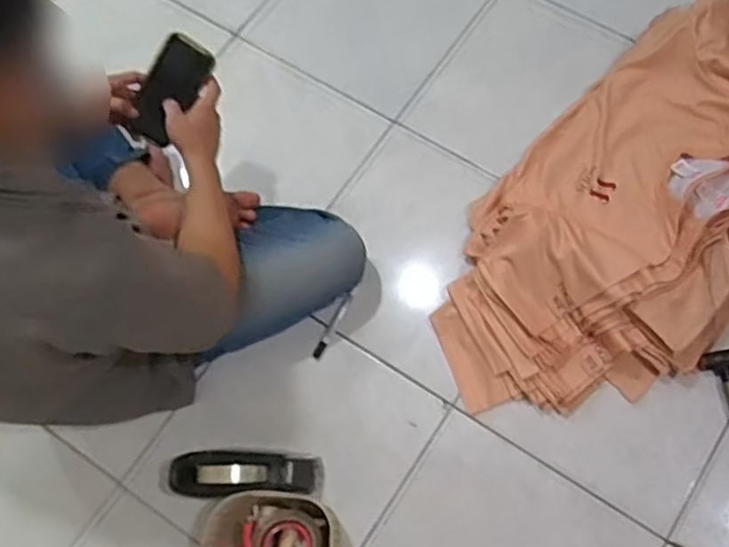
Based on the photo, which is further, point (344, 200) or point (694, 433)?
point (344, 200)

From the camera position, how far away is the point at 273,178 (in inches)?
50.27

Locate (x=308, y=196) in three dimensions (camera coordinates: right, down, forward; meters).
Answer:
(-0.093, -0.139, 1.243)

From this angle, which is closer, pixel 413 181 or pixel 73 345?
pixel 73 345

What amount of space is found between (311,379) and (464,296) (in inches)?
11.35

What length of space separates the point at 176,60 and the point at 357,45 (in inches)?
15.73

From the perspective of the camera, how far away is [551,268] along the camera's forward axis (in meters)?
0.985

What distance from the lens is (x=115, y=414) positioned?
1028 millimetres

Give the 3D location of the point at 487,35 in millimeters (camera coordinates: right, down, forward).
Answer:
(243, -459, 1268)

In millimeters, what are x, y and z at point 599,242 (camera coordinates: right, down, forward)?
(367, -49, 976)

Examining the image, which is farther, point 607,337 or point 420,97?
point 420,97

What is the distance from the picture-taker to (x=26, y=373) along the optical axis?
844 millimetres

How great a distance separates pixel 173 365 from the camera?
1.070 metres

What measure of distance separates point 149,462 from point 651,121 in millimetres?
996

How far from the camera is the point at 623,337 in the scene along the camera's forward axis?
3.132 feet

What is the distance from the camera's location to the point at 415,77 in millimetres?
1323

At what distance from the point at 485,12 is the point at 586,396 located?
2.492 ft

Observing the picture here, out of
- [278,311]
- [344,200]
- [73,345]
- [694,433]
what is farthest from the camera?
[344,200]

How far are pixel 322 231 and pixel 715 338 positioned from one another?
653 millimetres

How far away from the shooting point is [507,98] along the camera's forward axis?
1.305m

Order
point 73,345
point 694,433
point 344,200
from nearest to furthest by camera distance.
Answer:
point 73,345 → point 694,433 → point 344,200

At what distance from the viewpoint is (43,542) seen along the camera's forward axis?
45.43 inches

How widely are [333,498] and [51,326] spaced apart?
1.610 feet
